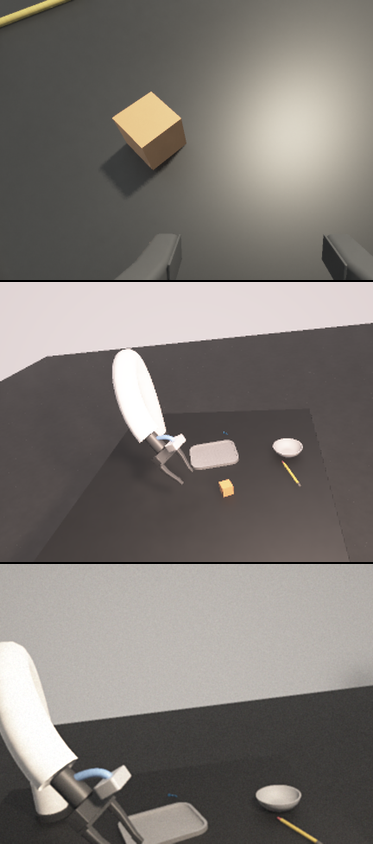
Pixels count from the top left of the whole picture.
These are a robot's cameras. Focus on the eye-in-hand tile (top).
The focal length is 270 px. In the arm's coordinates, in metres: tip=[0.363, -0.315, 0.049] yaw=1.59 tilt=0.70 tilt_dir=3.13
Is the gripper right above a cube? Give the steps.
Cube: at (151, 130)
Where the gripper would land if lowered vertically: (237, 271)
Offset right in the picture ≈ -0.061 m
Offset up in the picture ≈ 0.089 m
Picture right, in the arm's axes = (cos(yaw), sin(yaw)) = (cos(1.59), sin(1.59)) = (-0.019, 1.000)
Picture up, in the arm's axes = (-sin(yaw), cos(yaw)) = (-1.000, -0.019)
Move = offset right * picture right + offset up * picture up = -0.061 * (-0.019, 1.000) + 0.089 * (-1.000, -0.019) = (-0.088, -0.063) m
Goal = tip + move = (0.363, -0.315) + (-0.088, -0.063) = (0.275, -0.378) m
Distance to move = sqrt((-0.088)^2 + (-0.063)^2) = 0.108 m
Lined up (within 0.02 m)? 0.108 >= 0.02, so no
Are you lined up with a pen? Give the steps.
Pen: at (17, 16)
Where the gripper would land if lowered vertically: (237, 271)
Offset right in the picture ≈ -0.236 m
Offset up in the picture ≈ 0.255 m
Picture right, in the arm's axes = (cos(yaw), sin(yaw)) = (cos(1.59), sin(1.59)) = (-0.019, 1.000)
Picture up, in the arm's axes = (-sin(yaw), cos(yaw)) = (-1.000, -0.019)
Move = offset right * picture right + offset up * picture up = -0.236 * (-0.019, 1.000) + 0.255 * (-1.000, -0.019) = (-0.251, -0.241) m
Goal = tip + move = (0.363, -0.315) + (-0.251, -0.241) = (0.112, -0.556) m
Distance to move = sqrt((-0.251)^2 + (-0.241)^2) = 0.348 m
Lined up (within 0.02 m)? 0.348 >= 0.02, so no
